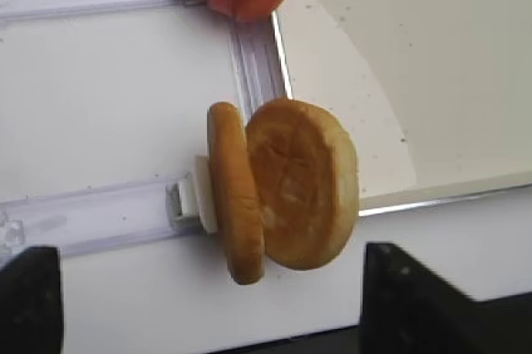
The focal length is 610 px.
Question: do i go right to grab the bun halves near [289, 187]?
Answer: Yes.

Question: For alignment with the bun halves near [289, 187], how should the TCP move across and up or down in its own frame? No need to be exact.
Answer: Right 4 cm, then down 6 cm.

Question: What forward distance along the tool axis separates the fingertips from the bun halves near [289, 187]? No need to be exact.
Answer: About 18 cm.

